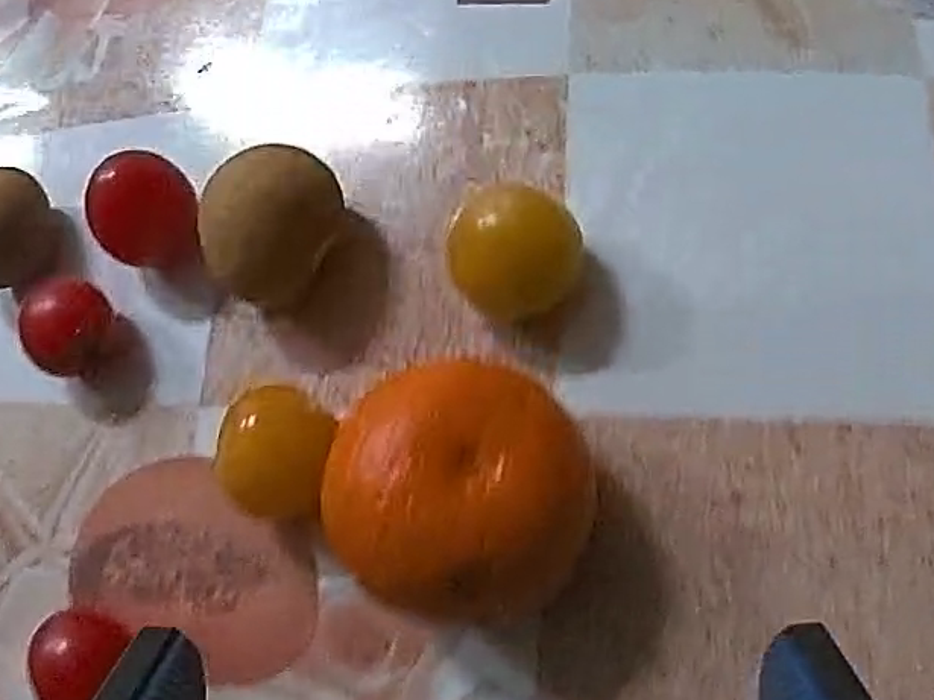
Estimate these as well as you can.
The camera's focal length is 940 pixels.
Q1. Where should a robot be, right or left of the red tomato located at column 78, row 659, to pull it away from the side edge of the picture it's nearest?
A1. right

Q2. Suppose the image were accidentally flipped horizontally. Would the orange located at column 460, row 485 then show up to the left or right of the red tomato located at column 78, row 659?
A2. left

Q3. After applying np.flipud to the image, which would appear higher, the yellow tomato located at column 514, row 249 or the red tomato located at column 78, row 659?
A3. the red tomato

